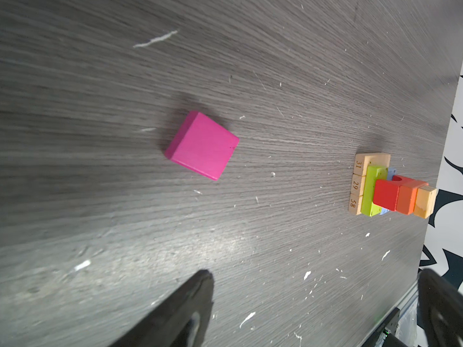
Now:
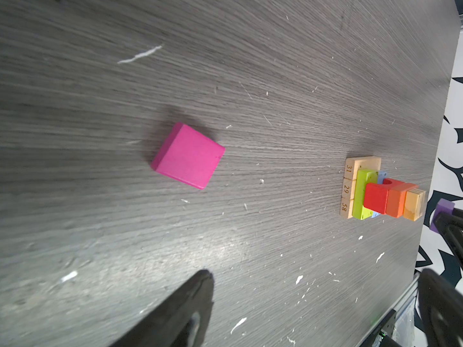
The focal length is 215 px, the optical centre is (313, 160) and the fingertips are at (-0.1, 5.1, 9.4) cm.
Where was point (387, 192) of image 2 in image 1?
[398, 189]
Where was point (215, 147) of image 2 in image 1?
[229, 137]
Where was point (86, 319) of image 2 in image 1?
[99, 309]
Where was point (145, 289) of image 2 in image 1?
[157, 281]
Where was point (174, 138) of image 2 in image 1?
[189, 126]
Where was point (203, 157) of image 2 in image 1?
[216, 147]
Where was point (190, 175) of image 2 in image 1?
[204, 165]
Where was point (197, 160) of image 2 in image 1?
[211, 150]
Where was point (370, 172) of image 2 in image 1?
[380, 168]
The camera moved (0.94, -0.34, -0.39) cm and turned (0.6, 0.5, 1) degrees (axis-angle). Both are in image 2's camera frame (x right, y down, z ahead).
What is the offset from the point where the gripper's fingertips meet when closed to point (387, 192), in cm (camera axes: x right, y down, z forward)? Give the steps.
Match in image 1: (398, 189)
Lens distortion: small
Corrected for the turn = (398, 189) rotated by (-0.6, -0.5, -1) degrees = (396, 190)
Disparity in x = 396 - 387 = 9 px, too small to triangulate
Depth ~ 25.0 cm
Right of the camera = (x - centre x) * depth / focal length = (387 - 313) * 25.0 / 215 = 8.6 cm
Down from the camera = (y - centre y) * depth / focal length = (192 - 160) * 25.0 / 215 = 3.7 cm
From the fingertips = (right, down, depth) - fingertips = (8.6, 3.7, 25.0) - (-0.1, 5.1, 9.4) = (8.7, -1.4, 15.6) cm
Between the fingers? no
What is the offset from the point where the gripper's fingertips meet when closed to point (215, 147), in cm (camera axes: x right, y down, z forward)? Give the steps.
Match in image 1: (229, 137)
Lens distortion: small
Corrected for the turn = (229, 137) rotated by (-0.6, -0.5, -1) degrees = (227, 141)
Disparity in x = 227 - 215 = 12 px
Pixels from centre = 227 - 313 = -86 px
Depth = (focal length * move right - pixels from centre * move ahead) / disparity = (215 * 0.94 - (-86) * (-0.39)) / 12 = (202.1 - 33.54) / 12 = 168.56 / 12 = 14.0 cm
Right of the camera = (x - centre x) * depth / focal length = (215 - 313) * 14.0 / 215 = -6.4 cm
Down from the camera = (y - centre y) * depth / focal length = (147 - 160) * 14.0 / 215 = -0.8 cm
From the fingertips = (right, down, depth) - fingertips = (-6.4, -0.8, 14.0) - (-0.1, 5.1, 9.4) = (-6.3, -5.9, 4.6) cm
Between the fingers? no
